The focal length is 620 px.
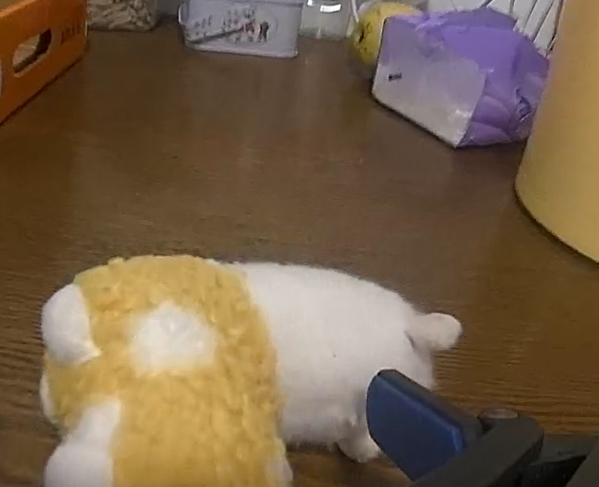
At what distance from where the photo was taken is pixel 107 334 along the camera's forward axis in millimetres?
133

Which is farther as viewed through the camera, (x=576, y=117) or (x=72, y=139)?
(x=72, y=139)

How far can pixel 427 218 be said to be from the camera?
0.333m

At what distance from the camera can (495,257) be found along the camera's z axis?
1.022 ft

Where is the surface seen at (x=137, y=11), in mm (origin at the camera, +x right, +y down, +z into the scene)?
(-149, -224, 551)

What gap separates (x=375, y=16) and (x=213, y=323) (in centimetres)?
42.2

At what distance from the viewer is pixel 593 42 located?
0.297m

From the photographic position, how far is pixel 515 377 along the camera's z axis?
0.237 metres

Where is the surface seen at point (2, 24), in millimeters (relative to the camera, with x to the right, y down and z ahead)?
(-168, -129, 314)

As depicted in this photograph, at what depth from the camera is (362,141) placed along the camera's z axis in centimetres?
40.6

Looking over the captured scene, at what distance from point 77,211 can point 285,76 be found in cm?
26.4

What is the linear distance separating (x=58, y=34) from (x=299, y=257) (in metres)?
0.262

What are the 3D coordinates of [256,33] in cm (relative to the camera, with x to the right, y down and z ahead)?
(-3.4, -18.7, 53.4)

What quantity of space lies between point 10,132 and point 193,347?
272mm

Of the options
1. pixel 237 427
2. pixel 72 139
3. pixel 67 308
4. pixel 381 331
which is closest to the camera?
pixel 237 427

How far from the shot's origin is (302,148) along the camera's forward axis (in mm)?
382

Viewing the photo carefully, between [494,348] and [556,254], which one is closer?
[494,348]

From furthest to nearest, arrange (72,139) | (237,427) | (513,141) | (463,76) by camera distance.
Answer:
1. (513,141)
2. (463,76)
3. (72,139)
4. (237,427)

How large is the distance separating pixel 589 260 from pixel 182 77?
32.0 cm

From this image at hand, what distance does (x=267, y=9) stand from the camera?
52.5 cm

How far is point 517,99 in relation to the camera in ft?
1.398

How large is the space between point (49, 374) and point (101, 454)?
41 millimetres

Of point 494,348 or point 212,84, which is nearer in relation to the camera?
point 494,348
